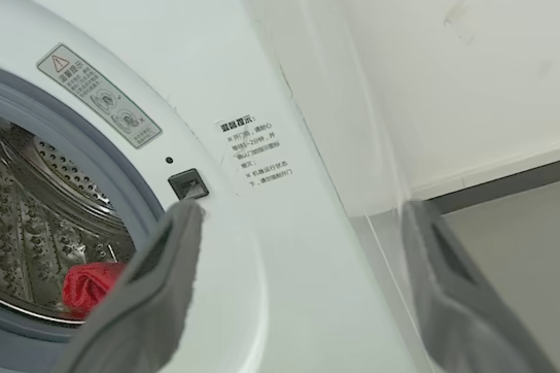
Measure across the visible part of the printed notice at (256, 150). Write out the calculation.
Actual size ≈ 4.6 cm
Edges: (242, 117), (271, 183)
Apparent size = sqrt((271 - 242)^2 + (183 - 117)^2) = 72 px
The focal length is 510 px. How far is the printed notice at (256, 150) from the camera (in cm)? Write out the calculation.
Depth = focal length * actual size / apparent size = 510 * 4.6 / 72 = 32.6 cm
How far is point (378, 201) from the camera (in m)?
0.48
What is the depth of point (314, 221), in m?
0.34
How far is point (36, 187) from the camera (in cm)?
79.5
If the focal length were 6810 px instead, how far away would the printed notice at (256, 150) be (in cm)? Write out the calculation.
Depth = focal length * actual size / apparent size = 6810 * 4.6 / 72 = 435.1 cm
